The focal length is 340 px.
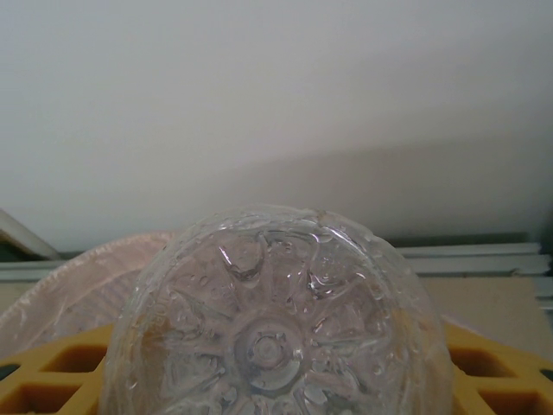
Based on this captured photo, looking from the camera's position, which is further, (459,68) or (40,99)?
(40,99)

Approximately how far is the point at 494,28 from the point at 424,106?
0.285 ft

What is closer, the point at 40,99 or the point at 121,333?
the point at 121,333

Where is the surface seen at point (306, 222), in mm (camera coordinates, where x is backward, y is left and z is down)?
(-81, -8, 4)

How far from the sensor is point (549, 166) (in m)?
0.381

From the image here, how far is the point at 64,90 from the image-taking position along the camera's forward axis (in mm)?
404

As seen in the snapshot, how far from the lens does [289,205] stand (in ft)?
1.660

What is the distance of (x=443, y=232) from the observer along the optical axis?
0.494 m

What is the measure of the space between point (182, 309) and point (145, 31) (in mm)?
343

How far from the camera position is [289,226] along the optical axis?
0.267ft

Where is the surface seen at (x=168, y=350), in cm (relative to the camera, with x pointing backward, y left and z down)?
(-6.7, 2.1, 2.9)

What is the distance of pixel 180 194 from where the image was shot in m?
0.527

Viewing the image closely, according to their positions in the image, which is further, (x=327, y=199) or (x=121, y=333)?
(x=327, y=199)

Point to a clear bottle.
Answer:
[272, 337]

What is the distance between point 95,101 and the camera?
41.0 centimetres

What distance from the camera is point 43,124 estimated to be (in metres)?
0.454

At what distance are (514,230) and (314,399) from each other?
519 mm

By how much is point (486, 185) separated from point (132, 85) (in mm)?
438
